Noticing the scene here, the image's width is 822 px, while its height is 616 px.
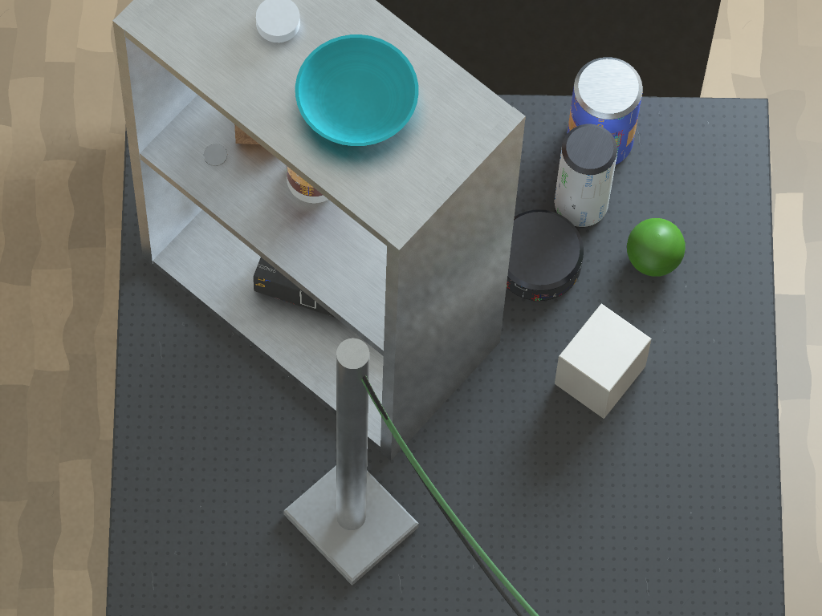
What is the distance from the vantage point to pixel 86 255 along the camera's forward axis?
4.51 meters

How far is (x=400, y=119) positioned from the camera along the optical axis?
3020mm

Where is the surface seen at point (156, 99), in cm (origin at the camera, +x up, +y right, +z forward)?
(18.6, -22.6, 323.9)

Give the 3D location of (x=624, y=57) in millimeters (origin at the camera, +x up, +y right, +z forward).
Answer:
(301, 256, 4355)

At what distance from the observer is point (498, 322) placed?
11.344 ft

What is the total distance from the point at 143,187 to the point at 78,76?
1.26 meters

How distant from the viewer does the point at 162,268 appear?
3524 mm

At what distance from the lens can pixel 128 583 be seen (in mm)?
3417

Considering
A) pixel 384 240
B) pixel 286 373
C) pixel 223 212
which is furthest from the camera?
pixel 286 373

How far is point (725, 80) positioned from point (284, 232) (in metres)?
1.46

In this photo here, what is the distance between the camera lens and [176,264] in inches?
138.82

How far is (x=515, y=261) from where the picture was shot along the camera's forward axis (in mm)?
3510

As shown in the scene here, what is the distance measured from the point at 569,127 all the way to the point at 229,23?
586 millimetres

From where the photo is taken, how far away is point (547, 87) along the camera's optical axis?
4.43 metres

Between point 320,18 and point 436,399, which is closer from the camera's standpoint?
point 320,18

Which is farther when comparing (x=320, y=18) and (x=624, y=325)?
(x=624, y=325)

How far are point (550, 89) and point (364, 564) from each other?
3.821 ft
